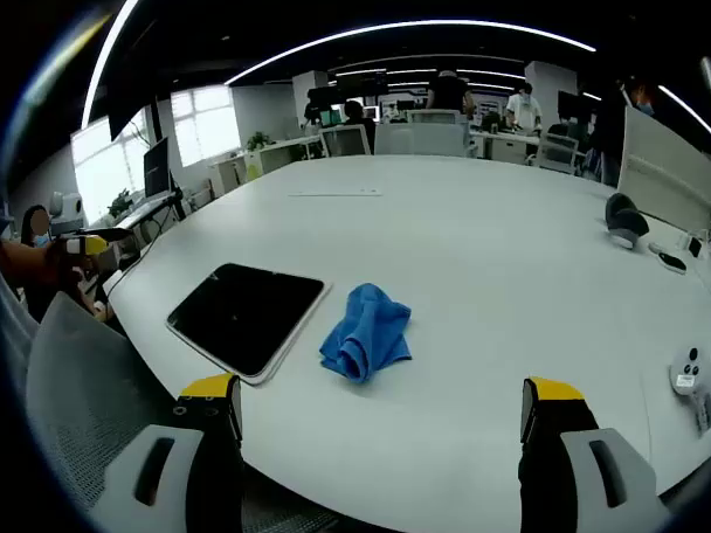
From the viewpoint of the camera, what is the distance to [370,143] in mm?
2123

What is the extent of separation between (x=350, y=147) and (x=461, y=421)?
2.32 meters

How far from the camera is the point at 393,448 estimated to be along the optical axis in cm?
14.6

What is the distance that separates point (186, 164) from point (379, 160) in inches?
166.36

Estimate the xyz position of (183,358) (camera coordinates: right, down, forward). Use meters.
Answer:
(-0.218, 0.113, 0.237)

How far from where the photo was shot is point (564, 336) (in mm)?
190

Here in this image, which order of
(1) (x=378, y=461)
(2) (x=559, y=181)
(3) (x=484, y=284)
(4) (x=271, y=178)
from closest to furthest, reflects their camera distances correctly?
1. (1) (x=378, y=461)
2. (3) (x=484, y=284)
3. (2) (x=559, y=181)
4. (4) (x=271, y=178)

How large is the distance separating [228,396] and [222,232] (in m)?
0.58

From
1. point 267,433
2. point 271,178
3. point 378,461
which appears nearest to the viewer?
point 378,461

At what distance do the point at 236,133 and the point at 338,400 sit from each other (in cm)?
545.3

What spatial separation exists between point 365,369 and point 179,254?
1.857ft

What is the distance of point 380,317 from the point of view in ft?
0.78

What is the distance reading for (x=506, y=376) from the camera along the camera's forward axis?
0.575 ft

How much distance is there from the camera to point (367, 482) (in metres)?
0.13

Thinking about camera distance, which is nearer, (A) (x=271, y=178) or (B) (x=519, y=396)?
(B) (x=519, y=396)

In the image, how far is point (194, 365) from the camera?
22.8cm

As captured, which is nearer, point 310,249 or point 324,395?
point 324,395

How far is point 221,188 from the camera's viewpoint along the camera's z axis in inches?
158.37

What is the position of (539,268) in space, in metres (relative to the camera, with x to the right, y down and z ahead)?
(0.272, 0.001, 0.290)

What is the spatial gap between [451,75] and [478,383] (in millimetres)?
2679

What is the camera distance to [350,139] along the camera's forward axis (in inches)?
81.46

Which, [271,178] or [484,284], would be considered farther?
[271,178]

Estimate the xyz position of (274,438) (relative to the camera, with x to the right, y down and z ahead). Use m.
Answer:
(-0.070, 0.143, 0.160)
